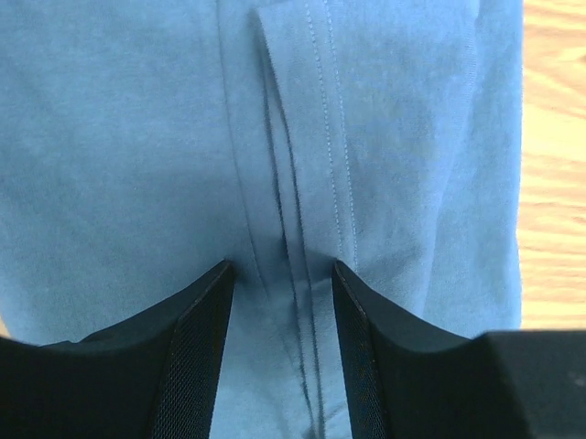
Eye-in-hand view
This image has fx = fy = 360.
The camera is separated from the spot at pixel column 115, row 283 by 15 cm.
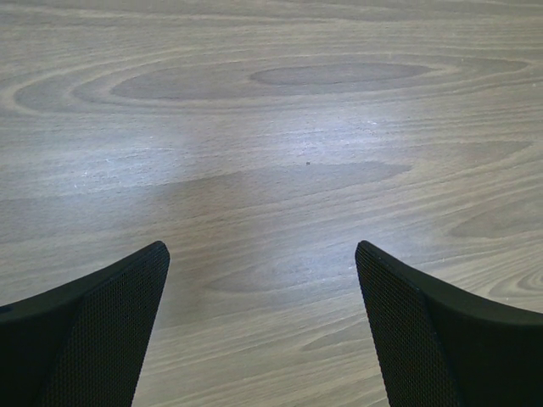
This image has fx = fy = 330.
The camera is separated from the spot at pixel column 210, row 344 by 25 cm.
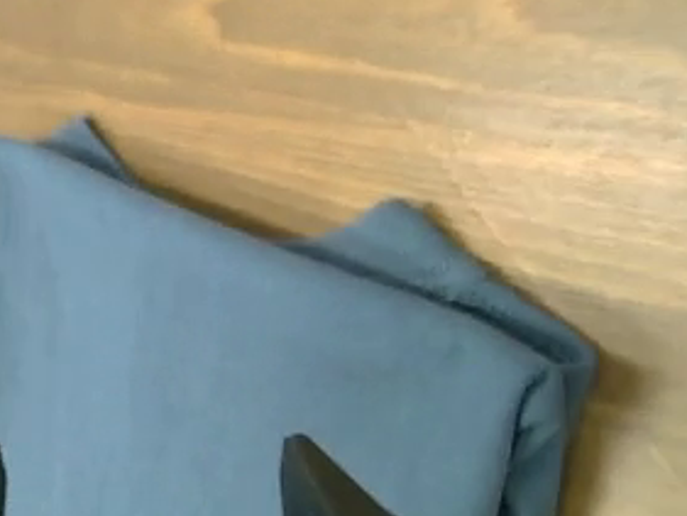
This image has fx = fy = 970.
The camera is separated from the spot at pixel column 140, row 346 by 30 cm.
